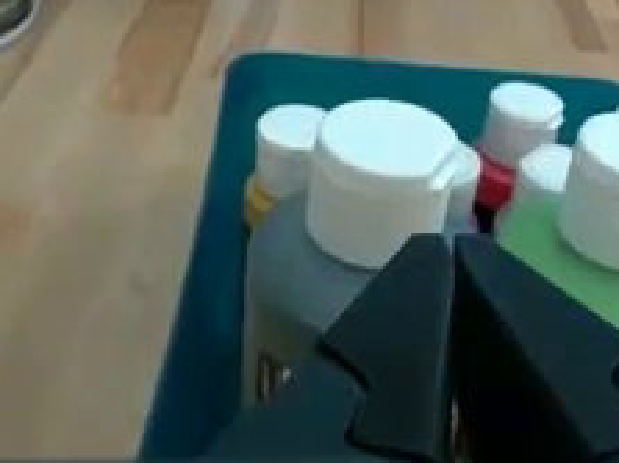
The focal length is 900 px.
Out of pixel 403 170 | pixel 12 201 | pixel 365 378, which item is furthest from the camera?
pixel 12 201

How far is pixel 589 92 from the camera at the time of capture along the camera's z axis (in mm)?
398

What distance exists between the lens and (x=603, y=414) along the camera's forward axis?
65mm

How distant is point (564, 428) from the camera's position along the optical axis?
6.7cm

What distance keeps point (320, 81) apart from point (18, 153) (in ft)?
0.497

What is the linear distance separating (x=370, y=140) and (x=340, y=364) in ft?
0.319

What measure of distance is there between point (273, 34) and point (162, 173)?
0.163 meters

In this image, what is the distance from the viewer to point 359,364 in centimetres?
7.3

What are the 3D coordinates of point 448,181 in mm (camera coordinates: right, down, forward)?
(26, -9, 164)

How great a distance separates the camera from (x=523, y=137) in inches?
11.92

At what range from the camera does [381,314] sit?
0.083 metres

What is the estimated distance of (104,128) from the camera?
463 mm

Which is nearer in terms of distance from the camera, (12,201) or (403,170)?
(403,170)

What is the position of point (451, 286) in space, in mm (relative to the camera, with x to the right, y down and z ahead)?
(14, 5, 90)

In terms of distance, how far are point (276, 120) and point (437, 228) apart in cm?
13.1

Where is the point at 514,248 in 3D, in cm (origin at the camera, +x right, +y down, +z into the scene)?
(4.3, 0.3, 18.5)

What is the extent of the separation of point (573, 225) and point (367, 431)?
124 mm

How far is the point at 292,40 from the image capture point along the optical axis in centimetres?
55.4

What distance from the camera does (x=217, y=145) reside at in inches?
13.80

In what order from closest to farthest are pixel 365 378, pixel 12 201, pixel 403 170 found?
1. pixel 365 378
2. pixel 403 170
3. pixel 12 201

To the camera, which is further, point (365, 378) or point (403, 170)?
point (403, 170)
